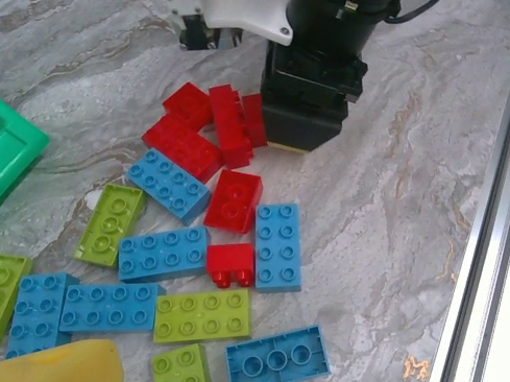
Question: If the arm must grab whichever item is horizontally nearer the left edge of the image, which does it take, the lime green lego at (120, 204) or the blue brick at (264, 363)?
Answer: The lime green lego

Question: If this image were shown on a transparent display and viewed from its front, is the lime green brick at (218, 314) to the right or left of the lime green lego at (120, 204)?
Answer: Right

